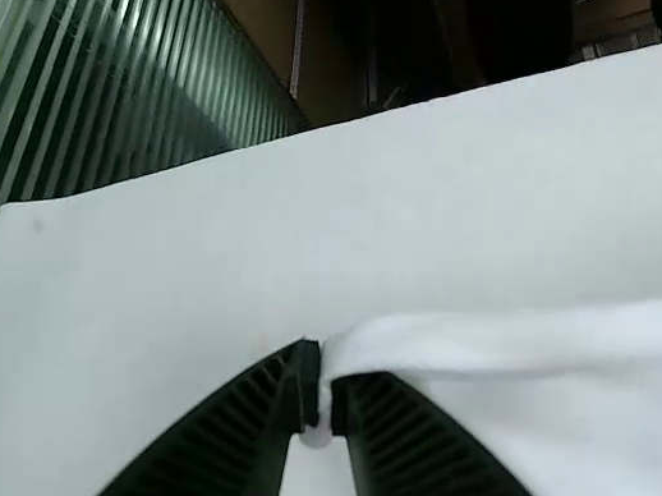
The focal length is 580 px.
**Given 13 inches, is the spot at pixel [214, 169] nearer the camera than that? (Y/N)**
N

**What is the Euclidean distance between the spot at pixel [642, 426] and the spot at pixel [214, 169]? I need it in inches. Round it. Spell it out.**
thirteen inches

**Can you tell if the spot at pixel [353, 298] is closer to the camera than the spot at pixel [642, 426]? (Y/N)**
N

